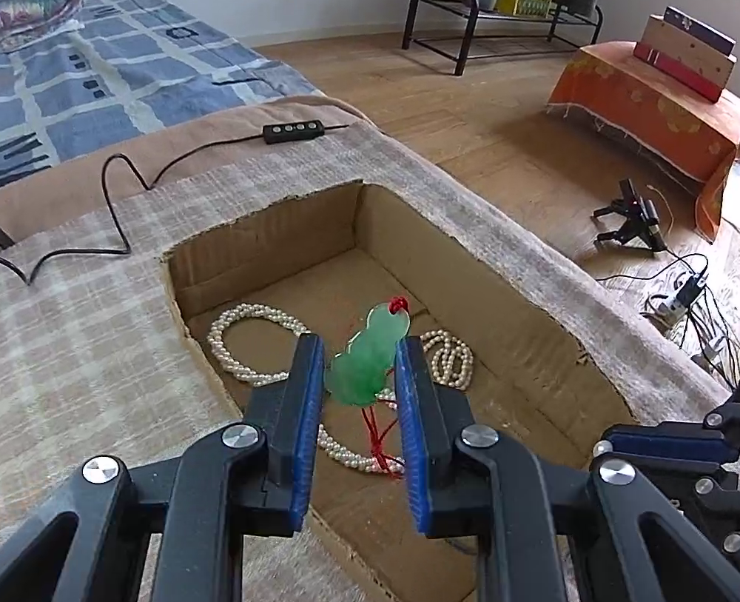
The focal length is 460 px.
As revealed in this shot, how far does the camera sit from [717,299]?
921mm

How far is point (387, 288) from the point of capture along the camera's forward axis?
0.329 meters

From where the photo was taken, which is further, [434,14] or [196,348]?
[434,14]

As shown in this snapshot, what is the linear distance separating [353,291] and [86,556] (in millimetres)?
278

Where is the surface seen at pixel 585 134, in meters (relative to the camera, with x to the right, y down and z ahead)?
(0.777, -0.566, 1.413)

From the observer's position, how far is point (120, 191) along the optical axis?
35.9cm

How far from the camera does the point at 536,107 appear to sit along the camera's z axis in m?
1.498

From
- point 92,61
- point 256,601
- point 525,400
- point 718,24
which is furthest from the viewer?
point 718,24

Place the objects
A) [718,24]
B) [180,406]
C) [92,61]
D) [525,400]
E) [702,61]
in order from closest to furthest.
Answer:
[180,406]
[525,400]
[92,61]
[702,61]
[718,24]

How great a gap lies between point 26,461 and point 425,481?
0.814 ft

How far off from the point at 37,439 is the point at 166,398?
89 mm

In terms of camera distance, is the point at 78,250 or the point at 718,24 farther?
the point at 718,24

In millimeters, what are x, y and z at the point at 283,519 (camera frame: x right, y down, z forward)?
(-14, 38, 71)

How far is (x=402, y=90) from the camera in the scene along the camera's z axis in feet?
4.544

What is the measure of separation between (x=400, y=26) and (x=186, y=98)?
1.729 m

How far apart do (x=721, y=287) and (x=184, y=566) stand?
1.336 m

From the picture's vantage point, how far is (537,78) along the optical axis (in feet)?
5.718

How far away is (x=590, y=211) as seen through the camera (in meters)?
1.075

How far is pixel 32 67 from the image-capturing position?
0.560m

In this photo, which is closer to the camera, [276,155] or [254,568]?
[254,568]

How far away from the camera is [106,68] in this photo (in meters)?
0.576

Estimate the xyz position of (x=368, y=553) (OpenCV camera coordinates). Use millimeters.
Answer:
(0, 129, 206)

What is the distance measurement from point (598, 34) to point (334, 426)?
297.1 cm
